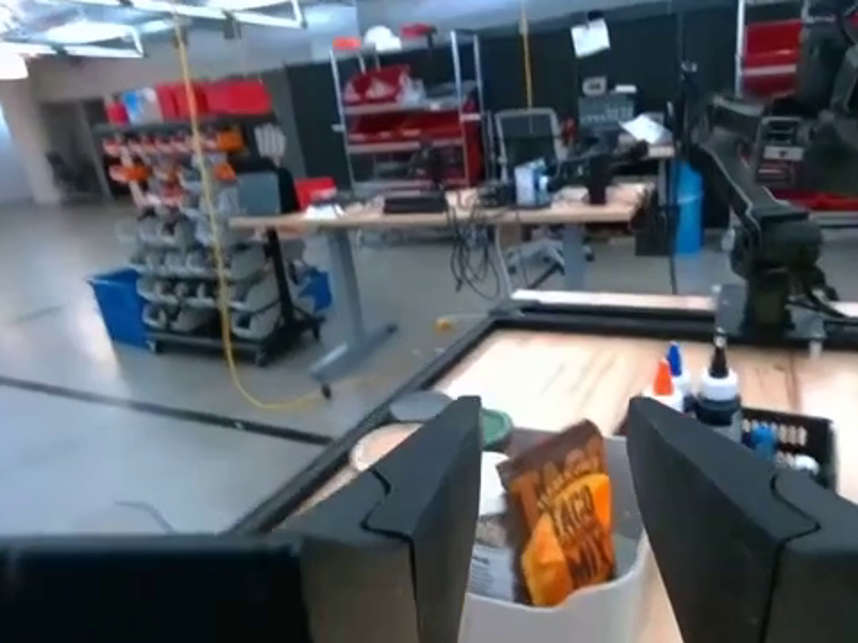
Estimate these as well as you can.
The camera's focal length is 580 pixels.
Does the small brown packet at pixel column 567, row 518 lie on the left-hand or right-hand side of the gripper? To line up with the small brown packet at pixel column 567, row 518, the gripper must shift right.
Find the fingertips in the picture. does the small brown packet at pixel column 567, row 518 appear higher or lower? In the picture, the small brown packet at pixel column 567, row 518 appears lower than the fingertips.
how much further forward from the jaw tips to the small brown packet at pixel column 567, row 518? The remaining forward travel before the fingers are even with the small brown packet at pixel column 567, row 518 is 17.4 cm.
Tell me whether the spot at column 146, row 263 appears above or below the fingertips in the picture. In the picture, the spot at column 146, row 263 is above the fingertips.
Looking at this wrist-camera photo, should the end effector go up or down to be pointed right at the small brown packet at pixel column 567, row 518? Judging by the wrist camera, the tool tip reaches alignment with the small brown packet at pixel column 567, row 518 by moving down.
